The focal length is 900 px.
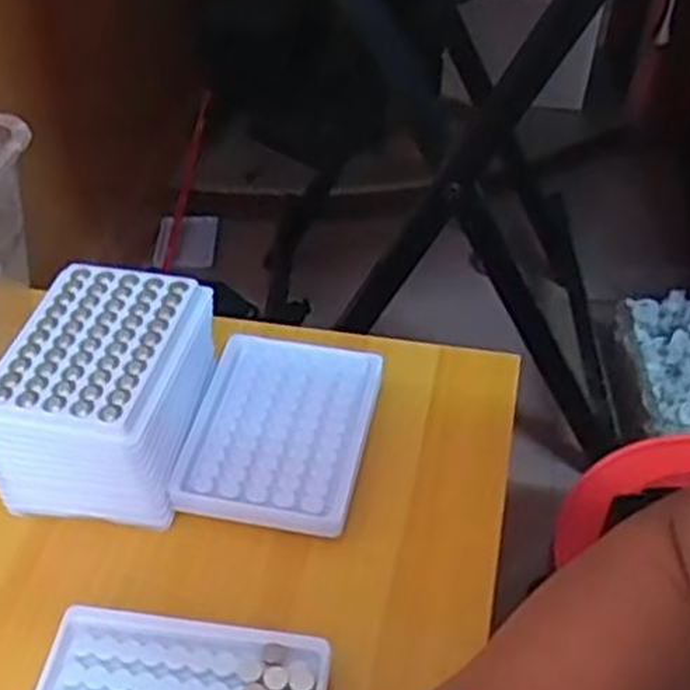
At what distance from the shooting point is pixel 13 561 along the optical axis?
475 mm

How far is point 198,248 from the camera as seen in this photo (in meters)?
1.447

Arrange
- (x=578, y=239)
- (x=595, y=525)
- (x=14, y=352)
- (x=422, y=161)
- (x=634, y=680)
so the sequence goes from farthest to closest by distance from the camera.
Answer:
(x=422, y=161) → (x=578, y=239) → (x=595, y=525) → (x=14, y=352) → (x=634, y=680)

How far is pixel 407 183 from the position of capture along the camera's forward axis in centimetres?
152.9

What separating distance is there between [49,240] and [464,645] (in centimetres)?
94.8

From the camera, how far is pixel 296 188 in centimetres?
149.3

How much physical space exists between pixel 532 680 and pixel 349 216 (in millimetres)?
1288

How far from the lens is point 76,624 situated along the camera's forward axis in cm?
41.5

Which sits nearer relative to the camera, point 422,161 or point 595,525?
point 595,525

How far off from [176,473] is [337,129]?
1152 mm

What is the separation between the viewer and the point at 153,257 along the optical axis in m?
1.406

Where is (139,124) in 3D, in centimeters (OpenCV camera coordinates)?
(-33.0, -35.1, 145.7)

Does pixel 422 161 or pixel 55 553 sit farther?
pixel 422 161

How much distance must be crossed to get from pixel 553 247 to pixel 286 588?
3.401ft

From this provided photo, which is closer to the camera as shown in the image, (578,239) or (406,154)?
(578,239)

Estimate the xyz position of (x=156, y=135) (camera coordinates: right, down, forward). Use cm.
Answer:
(-30.4, -33.3, 145.8)

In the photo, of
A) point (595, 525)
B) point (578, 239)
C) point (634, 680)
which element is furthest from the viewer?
point (578, 239)

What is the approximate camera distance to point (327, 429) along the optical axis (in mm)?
516

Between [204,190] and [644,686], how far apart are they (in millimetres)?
1275

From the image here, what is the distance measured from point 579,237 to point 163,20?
71.2 centimetres

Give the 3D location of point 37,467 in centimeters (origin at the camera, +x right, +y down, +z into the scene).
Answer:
(-16.4, 6.5, 46.3)

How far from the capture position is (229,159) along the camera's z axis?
59.56 inches

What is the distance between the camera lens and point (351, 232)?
5.185 feet
